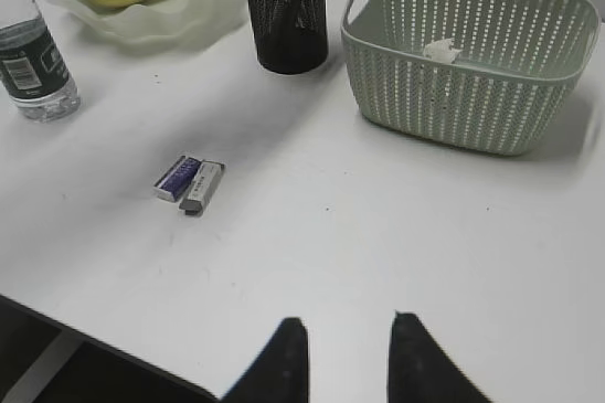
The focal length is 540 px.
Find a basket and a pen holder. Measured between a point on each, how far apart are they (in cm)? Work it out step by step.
Basket: pixel (468, 93), depth ≈ 43.0 cm
Pen holder: pixel (289, 34), depth ≈ 54.0 cm
Offset across the image ≈ 17.8 cm
Depth offset = 54.0 − 43.0 = 11.0 cm
Distance = √(offset across the image² + depth offset²) = √(17.8² + 11.0²) = 20.9 cm
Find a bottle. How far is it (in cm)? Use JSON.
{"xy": [34, 60], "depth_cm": 47.8}
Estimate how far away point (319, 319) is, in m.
0.38
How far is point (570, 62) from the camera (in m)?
0.49
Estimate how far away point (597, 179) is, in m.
0.46
